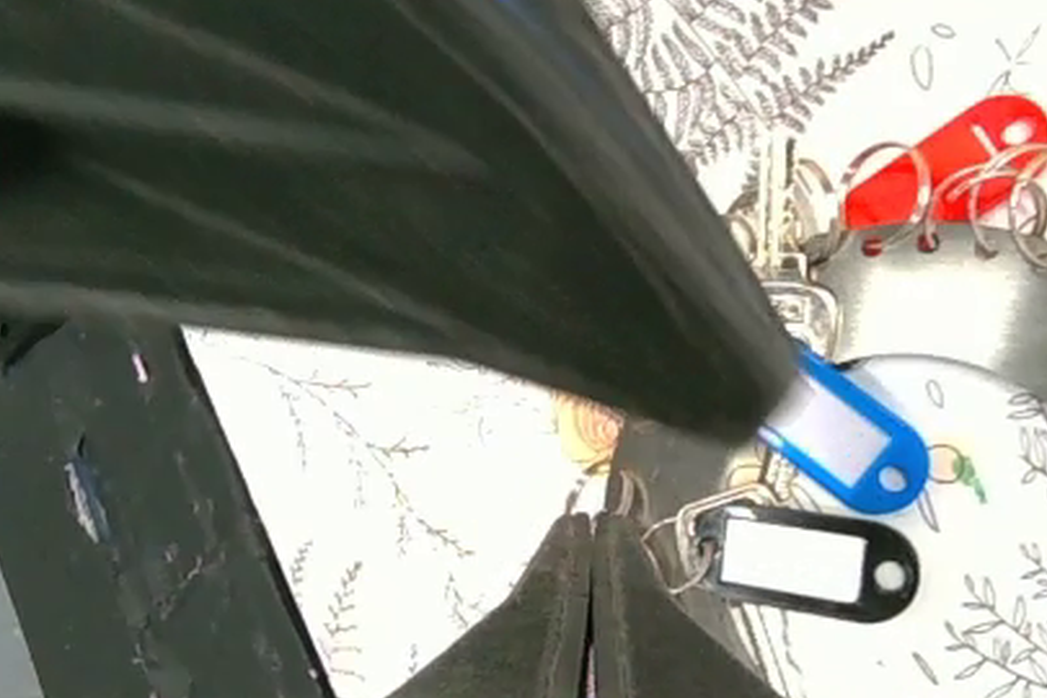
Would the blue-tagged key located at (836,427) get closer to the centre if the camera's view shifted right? yes
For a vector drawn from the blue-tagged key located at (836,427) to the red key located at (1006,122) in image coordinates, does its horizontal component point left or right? right
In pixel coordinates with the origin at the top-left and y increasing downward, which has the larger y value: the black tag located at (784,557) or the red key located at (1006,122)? the black tag
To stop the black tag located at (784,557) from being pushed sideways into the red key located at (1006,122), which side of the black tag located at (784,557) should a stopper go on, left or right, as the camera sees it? right
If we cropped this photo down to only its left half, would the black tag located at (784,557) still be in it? no
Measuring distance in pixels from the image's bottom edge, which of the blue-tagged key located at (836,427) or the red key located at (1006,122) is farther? the red key
